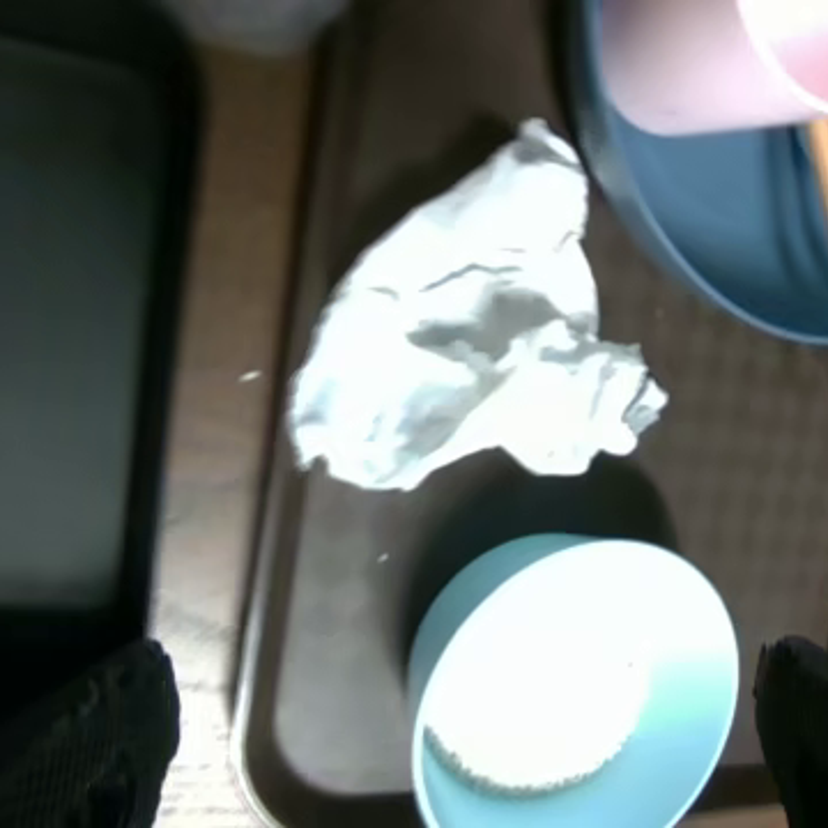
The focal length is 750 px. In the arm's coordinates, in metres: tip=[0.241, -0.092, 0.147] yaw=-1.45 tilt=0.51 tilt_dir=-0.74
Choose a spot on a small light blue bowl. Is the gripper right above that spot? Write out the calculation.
Small light blue bowl: at (642, 790)
Going straight down, the gripper lands at: (269, 461)
Offset right in the picture ≈ 0.125 m
Offset up in the picture ≈ -0.125 m
Picture right, in the arm's axes = (cos(yaw), sin(yaw)) = (cos(-1.45), sin(-1.45)) = (0.121, -0.993)
Picture up, in the arm's axes = (-sin(yaw), cos(yaw)) = (0.993, 0.121)
Move = offset right × picture right + offset up × picture up = 0.125 × (0.121, -0.993) + (-0.125) × (0.993, 0.121) = (-0.109, -0.139) m
New position = tip + move = (0.241, -0.092) + (-0.109, -0.139) = (0.132, -0.231) m
Distance to move = √((-0.109)² + (-0.139)²) = 0.177 m
Lined up (within 0.02 m)? 0.177 ≥ 0.02, so no
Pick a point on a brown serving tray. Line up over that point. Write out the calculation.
Brown serving tray: at (739, 486)
Going straight down, the gripper lands at: (269, 461)
Offset right in the picture ≈ 0.190 m
Offset up in the picture ≈ -0.023 m
Picture right, in the arm's axes = (cos(yaw), sin(yaw)) = (cos(-1.45), sin(-1.45)) = (0.121, -0.993)
Picture up, in the arm's axes = (-sin(yaw), cos(yaw)) = (0.993, 0.121)
Move = offset right × picture right + offset up × picture up = 0.190 × (0.121, -0.993) + (-0.023) × (0.993, 0.121) = (0.000, -0.191) m
New position = tip + move = (0.241, -0.092) + (0.000, -0.191) = (0.241, -0.283) m
Distance to move = √(0.000² + (-0.191)²) = 0.191 m
Lined up already (within 0.02 m)? 0.191 ≥ 0.02, so no
